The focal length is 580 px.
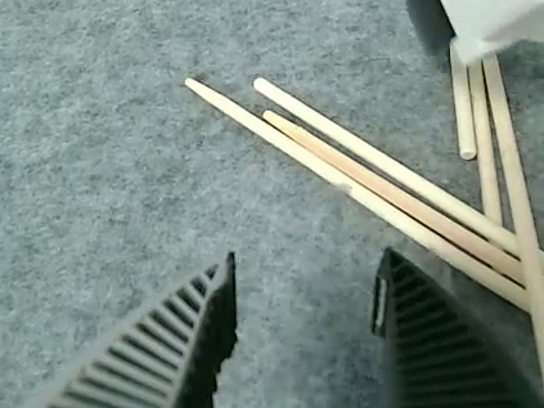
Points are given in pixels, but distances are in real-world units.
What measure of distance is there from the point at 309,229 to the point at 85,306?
0.267ft

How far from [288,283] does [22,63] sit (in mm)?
164

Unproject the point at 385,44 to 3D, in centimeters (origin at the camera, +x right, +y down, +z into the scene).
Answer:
(4.7, -6.6, 23.8)

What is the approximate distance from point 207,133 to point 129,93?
4.3 centimetres

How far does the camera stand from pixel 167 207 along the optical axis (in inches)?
8.52

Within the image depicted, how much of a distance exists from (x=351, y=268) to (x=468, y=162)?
0.059 meters

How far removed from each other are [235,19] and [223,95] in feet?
0.144

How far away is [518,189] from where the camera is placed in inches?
7.78

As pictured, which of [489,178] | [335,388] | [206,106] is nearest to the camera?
[335,388]

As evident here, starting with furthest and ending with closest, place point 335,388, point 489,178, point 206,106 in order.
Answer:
point 206,106 → point 489,178 → point 335,388

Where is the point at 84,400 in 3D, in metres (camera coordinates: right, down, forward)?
(-0.027, 0.029, 0.088)

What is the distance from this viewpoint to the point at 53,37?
268 mm

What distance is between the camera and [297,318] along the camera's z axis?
19.0cm

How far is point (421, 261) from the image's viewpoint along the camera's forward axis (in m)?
0.193

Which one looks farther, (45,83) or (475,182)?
(45,83)

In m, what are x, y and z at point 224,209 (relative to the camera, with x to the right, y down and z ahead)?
(-0.017, 0.002, 0.213)

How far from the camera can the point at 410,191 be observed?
0.205 metres

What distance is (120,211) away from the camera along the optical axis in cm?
21.9

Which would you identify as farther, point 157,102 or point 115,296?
point 157,102

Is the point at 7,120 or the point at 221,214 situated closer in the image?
the point at 221,214

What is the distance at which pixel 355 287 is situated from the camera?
19.2 cm

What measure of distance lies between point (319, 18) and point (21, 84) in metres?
0.135

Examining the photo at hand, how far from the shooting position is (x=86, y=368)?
94mm
